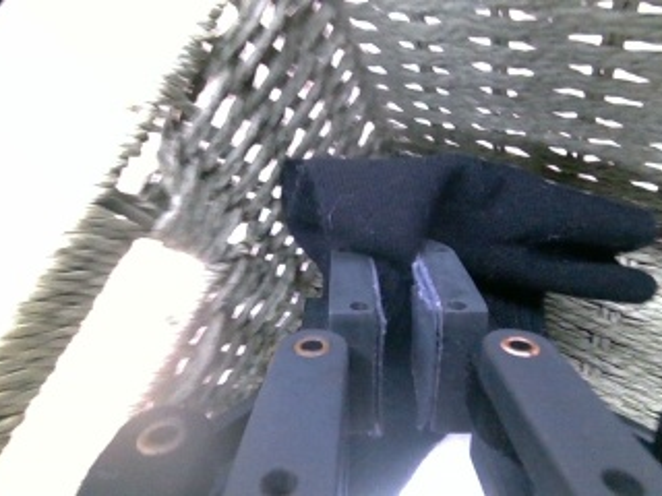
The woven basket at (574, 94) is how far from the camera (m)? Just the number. 0.119
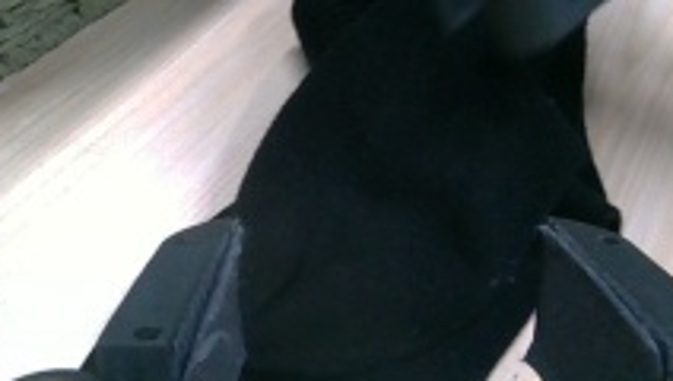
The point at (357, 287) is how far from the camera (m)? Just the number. 0.178
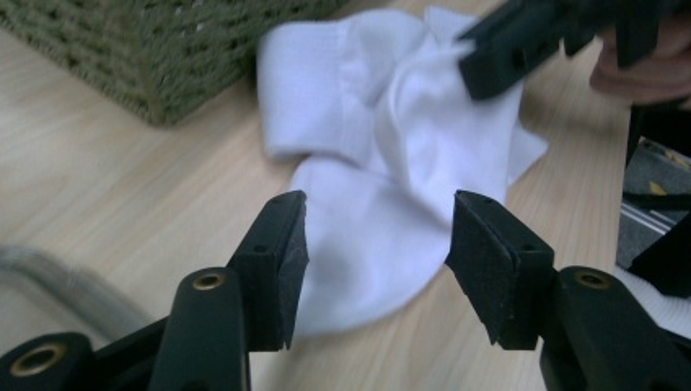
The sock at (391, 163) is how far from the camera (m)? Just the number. 0.164
